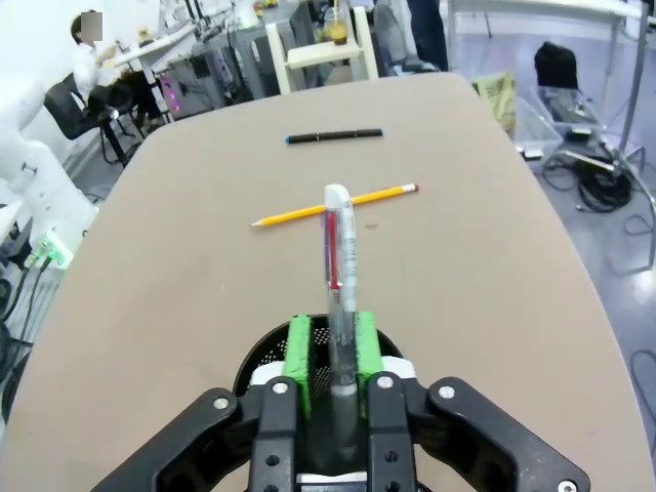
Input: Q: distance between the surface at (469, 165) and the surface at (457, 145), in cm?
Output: About 5 centimetres apart.
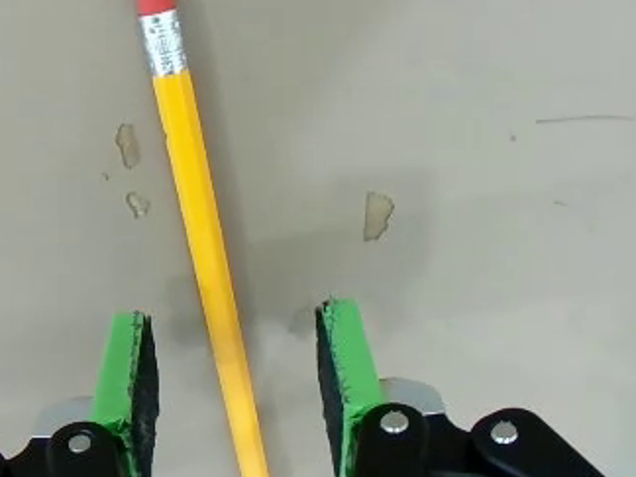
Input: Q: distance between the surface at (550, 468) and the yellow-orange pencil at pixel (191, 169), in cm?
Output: About 9 centimetres apart.
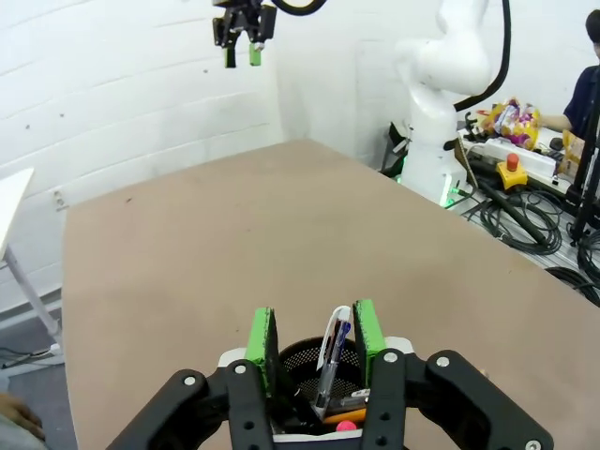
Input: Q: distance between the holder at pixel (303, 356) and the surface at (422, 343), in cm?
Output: About 16 centimetres apart.
